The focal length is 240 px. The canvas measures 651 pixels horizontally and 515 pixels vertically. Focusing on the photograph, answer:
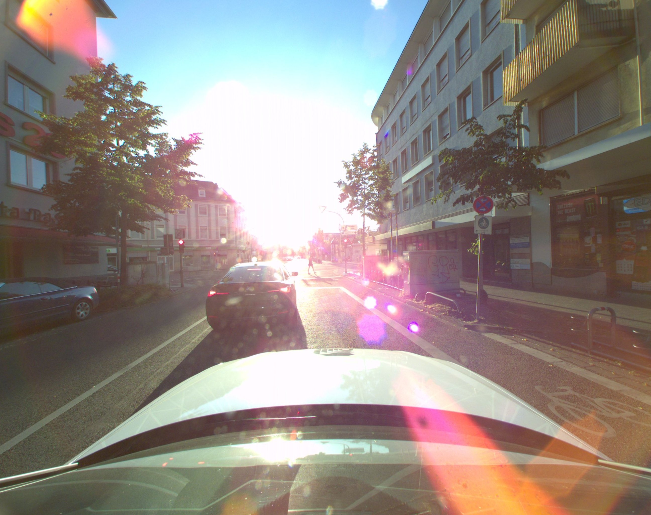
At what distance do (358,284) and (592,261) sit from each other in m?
9.13

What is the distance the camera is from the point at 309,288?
12.3m

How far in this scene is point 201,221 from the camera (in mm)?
38899

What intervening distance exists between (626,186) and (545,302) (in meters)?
3.54

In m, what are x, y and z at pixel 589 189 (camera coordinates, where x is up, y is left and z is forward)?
(2.01, -7.96, 7.47)

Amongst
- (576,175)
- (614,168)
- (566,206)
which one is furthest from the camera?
(566,206)

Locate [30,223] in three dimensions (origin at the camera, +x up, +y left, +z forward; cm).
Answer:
(132, 1234, 1003)

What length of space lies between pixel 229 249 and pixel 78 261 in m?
29.2

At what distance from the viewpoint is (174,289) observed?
14279 millimetres

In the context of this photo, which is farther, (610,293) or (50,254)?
(50,254)

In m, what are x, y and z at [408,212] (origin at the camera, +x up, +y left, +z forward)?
(3.46, -6.26, 19.46)

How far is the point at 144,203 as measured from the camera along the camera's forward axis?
9.92 m

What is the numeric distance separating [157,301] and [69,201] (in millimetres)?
5084

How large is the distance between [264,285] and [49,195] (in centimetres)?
1081

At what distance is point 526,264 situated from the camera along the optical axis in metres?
9.59

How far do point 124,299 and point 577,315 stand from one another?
1355 cm

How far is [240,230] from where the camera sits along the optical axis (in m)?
46.4

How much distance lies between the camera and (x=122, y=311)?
830 cm

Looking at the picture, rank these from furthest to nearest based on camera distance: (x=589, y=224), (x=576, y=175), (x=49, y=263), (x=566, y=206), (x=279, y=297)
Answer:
(x=49, y=263)
(x=589, y=224)
(x=566, y=206)
(x=576, y=175)
(x=279, y=297)

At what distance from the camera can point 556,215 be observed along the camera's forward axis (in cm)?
846

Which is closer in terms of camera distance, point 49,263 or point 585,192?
point 585,192

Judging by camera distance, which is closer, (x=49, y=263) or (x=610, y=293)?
(x=610, y=293)

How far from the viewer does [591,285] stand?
753 cm
